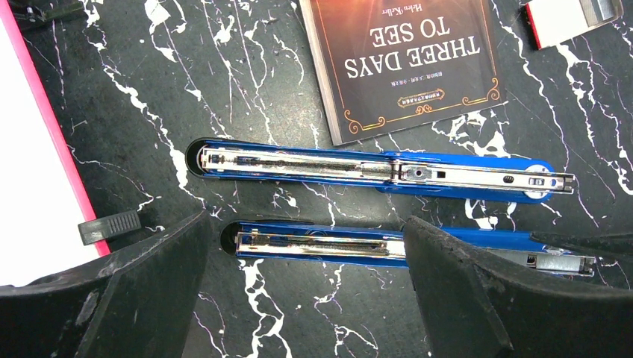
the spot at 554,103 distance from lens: 27 cm
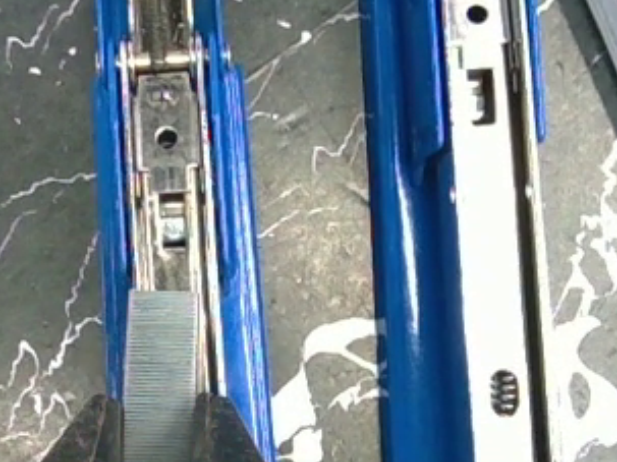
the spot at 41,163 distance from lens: 19 cm
